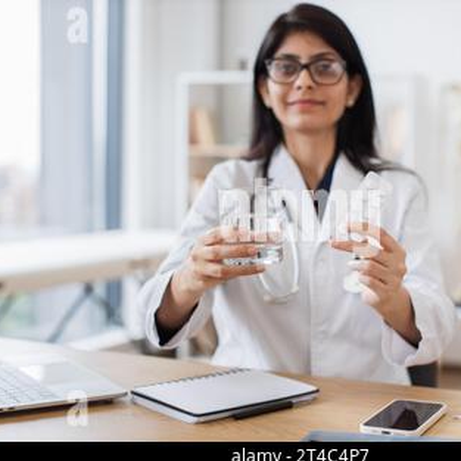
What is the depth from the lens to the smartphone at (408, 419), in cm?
102.8
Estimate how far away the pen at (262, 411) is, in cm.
107.0
